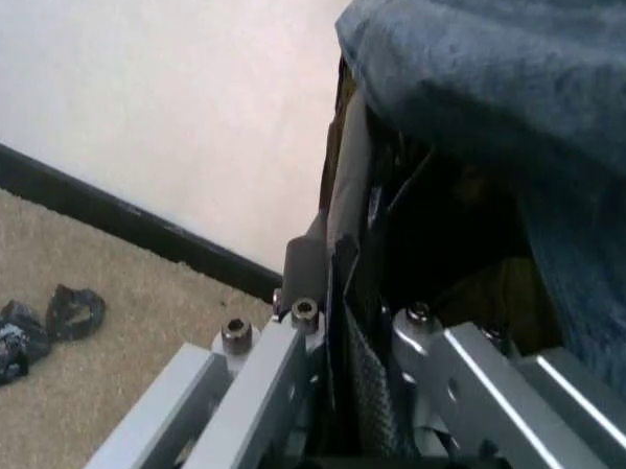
Which is at less depth: point x=233, y=414 or point x=242, y=44?
Answer:
point x=233, y=414
Give me the depth of point x=148, y=323. Give it in millimeters. Digits only.
Answer:
452
Estimate how far from the lens point x=65, y=233 is. Give it in millimeters. Digits only.
Answer:
468
